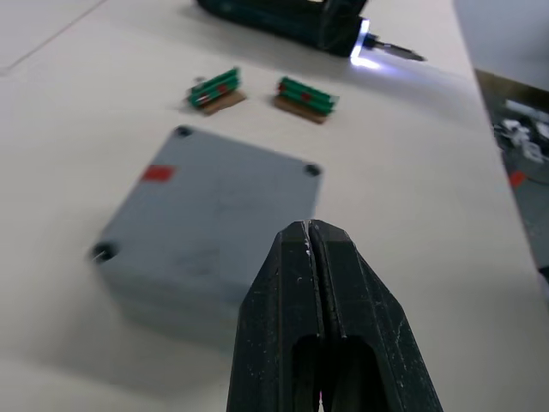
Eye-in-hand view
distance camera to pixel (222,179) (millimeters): 146
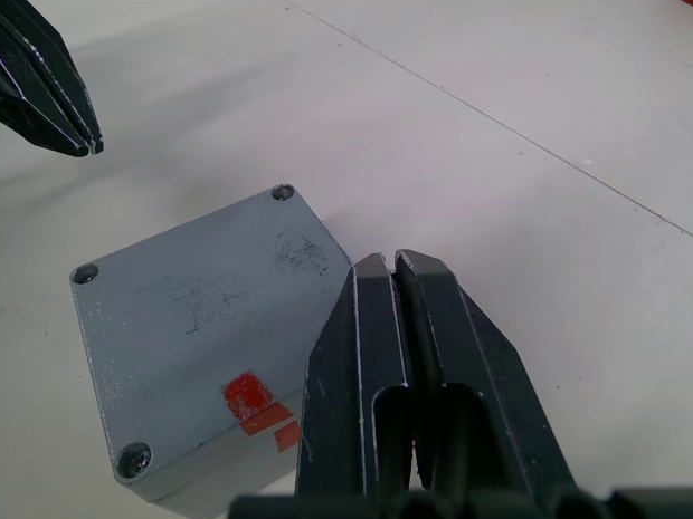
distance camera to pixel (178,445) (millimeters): 93
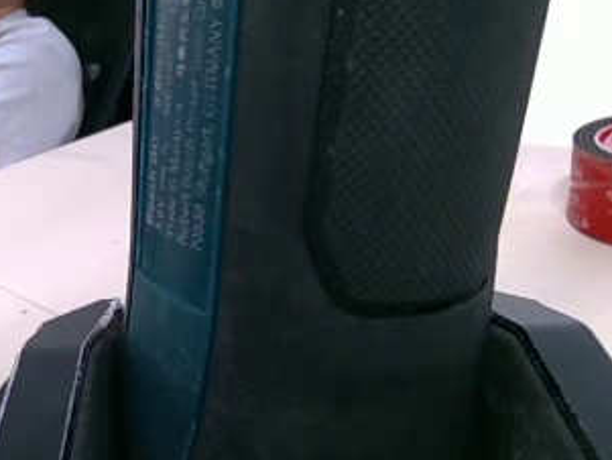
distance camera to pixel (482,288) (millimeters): 76
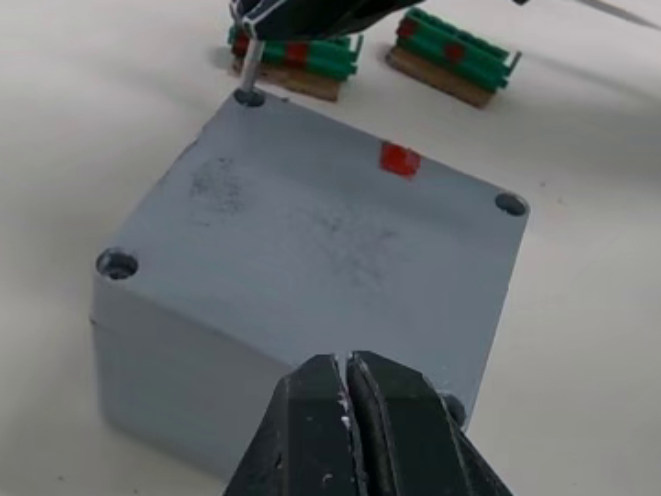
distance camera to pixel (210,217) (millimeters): 152
